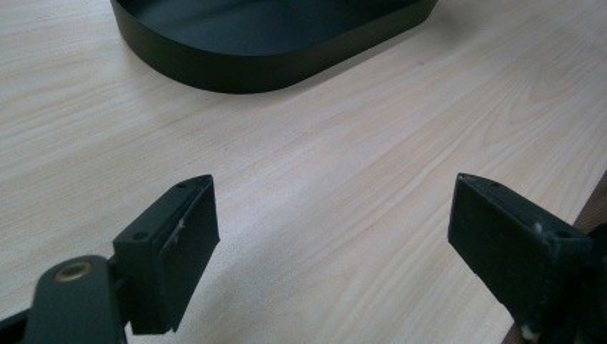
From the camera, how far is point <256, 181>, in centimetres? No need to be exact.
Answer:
16 cm.
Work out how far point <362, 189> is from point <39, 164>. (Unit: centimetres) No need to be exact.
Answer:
16 cm.
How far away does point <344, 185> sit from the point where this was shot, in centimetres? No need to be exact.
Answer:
17 cm.
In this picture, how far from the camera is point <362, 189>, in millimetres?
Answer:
175 mm.
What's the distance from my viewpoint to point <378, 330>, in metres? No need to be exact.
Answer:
0.14 m.
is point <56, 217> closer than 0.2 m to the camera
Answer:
Yes.
